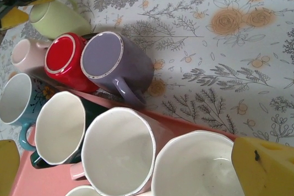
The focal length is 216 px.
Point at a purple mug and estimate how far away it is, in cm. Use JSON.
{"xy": [110, 59], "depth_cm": 28.9}
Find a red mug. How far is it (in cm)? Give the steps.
Pixel: (63, 59)
Endpoints: (60, 36), (73, 88)
Size in the image = sqrt((73 - 60)^2 + (88 - 36)^2) = 54 px
Physical size ≈ 9.0 cm
Depth = focal length * physical size / size in the image = 216 * 9.0 / 54 = 36.0 cm
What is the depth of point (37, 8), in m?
0.401
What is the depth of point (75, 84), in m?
0.360
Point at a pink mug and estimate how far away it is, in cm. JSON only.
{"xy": [25, 53], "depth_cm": 37.2}
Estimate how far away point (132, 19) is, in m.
0.412
